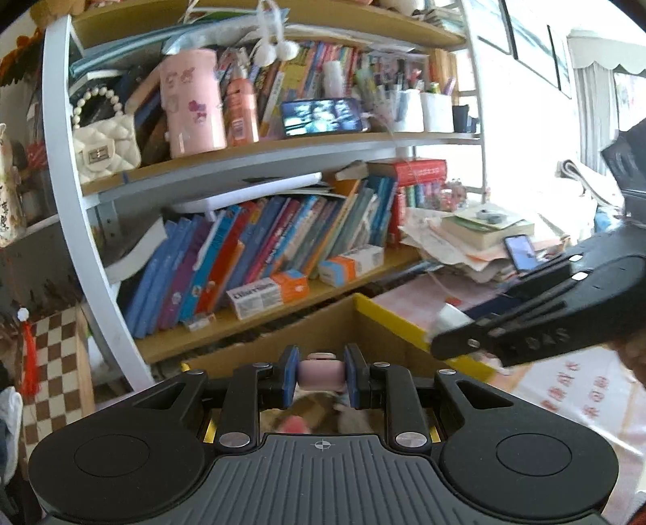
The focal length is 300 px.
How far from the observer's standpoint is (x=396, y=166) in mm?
709

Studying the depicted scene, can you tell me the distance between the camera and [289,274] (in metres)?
0.578

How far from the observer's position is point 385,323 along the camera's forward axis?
0.353 m

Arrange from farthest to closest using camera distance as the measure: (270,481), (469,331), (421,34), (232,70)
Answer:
1. (421,34)
2. (232,70)
3. (469,331)
4. (270,481)

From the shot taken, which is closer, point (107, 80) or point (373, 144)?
point (107, 80)

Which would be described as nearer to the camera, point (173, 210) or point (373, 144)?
point (173, 210)

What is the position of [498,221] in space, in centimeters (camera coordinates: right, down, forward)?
(38.2, -12.6, 57.6)

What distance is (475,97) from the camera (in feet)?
2.118

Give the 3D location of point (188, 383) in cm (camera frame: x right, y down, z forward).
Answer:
(-4.2, 3.3, 8.3)

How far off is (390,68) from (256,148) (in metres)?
0.333

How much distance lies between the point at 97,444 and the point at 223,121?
476 mm

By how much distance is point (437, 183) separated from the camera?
0.777 meters

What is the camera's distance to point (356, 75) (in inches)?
20.66

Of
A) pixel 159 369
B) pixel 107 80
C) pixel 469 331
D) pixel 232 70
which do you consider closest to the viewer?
pixel 469 331

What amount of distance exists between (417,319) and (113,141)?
57.0 centimetres

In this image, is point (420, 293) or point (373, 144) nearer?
point (420, 293)

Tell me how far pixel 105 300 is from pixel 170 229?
17.1 centimetres

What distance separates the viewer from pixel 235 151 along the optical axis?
418 millimetres

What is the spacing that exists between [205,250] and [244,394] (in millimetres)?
465

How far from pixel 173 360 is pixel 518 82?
207.5cm

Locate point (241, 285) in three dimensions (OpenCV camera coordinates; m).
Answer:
(-0.155, 0.013, 0.554)

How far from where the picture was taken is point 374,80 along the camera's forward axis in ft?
1.665

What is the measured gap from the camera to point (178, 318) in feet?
1.649
